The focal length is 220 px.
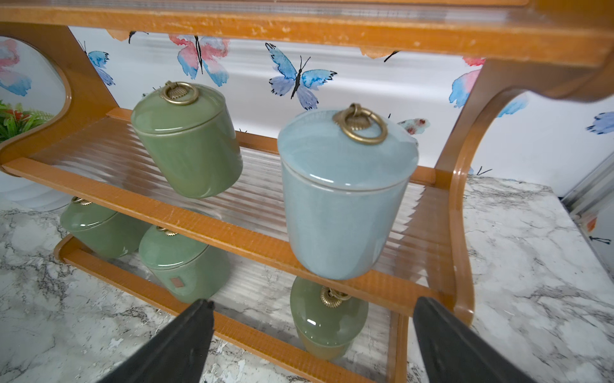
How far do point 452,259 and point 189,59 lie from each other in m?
0.56

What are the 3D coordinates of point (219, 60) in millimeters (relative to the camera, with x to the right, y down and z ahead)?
(-182, -248, 440)

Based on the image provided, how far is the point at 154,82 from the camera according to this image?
52.1 cm

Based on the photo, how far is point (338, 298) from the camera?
0.640ft

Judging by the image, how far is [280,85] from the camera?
0.44 m

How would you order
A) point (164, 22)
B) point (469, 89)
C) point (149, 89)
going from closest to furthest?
point (164, 22) → point (469, 89) → point (149, 89)

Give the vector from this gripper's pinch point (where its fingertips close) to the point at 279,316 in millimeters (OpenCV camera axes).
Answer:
(-39, 102, 184)

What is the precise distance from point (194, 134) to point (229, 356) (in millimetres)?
241

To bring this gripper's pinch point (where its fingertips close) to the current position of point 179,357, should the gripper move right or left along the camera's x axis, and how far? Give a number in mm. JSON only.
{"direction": "left", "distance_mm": 46}

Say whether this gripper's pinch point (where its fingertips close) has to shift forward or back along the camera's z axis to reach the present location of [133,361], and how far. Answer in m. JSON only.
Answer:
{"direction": "back", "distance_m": 0.032}

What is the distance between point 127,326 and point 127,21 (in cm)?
32.5

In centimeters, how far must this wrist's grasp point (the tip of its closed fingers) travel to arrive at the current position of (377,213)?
5.6

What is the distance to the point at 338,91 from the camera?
0.42m

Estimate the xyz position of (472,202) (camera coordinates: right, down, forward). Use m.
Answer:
(0.309, 0.021, 0.405)

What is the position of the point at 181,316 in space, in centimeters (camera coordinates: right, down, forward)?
(-4.8, 4.5, 8.1)

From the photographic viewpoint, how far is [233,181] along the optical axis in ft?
0.70

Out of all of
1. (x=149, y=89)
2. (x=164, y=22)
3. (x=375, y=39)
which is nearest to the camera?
(x=375, y=39)

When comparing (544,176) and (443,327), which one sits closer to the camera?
(443,327)

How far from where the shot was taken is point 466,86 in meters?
0.36

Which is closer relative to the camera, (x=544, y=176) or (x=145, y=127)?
(x=145, y=127)

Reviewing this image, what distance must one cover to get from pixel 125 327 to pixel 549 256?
0.61 meters

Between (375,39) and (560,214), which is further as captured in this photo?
(560,214)

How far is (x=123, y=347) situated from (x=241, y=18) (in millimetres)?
359

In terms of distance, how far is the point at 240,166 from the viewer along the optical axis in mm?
222

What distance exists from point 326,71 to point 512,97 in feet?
1.06

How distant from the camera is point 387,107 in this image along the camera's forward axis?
411 mm

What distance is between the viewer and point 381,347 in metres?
0.26
